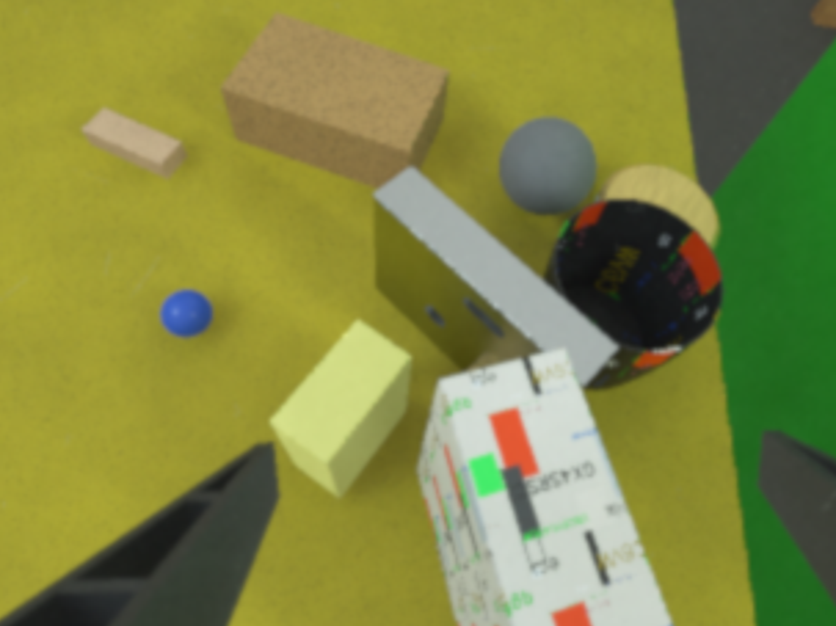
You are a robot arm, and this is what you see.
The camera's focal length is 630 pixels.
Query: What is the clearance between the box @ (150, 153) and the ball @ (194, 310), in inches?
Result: 3.8
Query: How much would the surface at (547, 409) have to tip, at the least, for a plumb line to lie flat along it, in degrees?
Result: 90
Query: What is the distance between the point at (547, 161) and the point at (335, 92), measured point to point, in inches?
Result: 5.8
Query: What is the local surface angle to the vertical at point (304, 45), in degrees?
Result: 90
